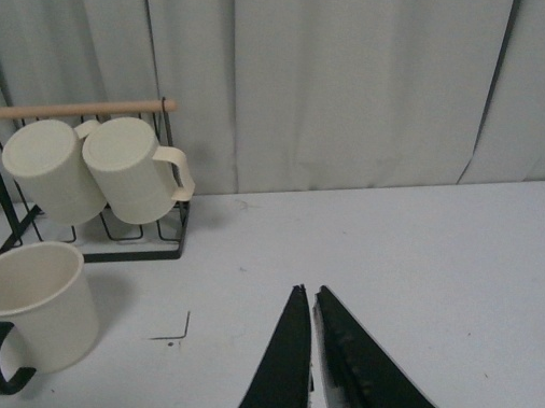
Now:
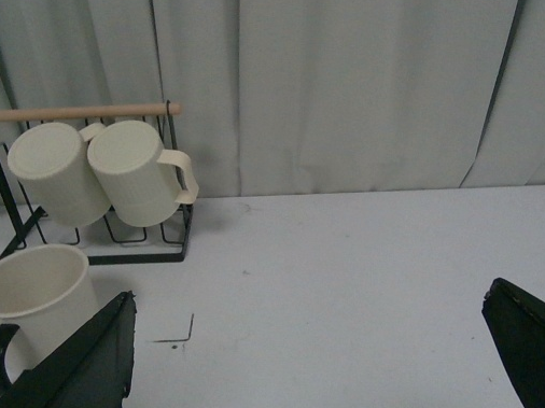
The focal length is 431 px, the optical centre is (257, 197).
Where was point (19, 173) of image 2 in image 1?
[14, 171]
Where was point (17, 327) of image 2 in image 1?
[12, 325]
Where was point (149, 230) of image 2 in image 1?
[145, 228]
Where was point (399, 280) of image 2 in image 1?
[395, 276]
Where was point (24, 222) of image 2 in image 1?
[20, 220]
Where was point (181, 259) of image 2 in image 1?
[178, 257]
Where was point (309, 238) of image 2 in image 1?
[306, 235]
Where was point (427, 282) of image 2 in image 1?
[423, 278]
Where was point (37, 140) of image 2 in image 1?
[32, 137]
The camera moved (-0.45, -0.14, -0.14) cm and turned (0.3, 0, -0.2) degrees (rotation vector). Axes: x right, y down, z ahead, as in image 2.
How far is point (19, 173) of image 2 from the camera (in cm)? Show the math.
Same point in image 1: (14, 171)
Lens distortion: small
With the camera's turn undone = (14, 171) rotated by (-0.3, 0, 0.2) degrees = (14, 172)
Disparity in x = 14 - 19 = -5 px, too small to triangulate
Depth ~ 42.3 cm
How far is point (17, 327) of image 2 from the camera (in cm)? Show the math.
Same point in image 1: (12, 325)
Lens distortion: small
With the camera's turn undone = (12, 325) rotated by (-0.3, 0, 0.2) degrees = (11, 327)
Disparity in x = 11 - 17 = -6 px, too small to triangulate
Depth ~ 34.1 cm
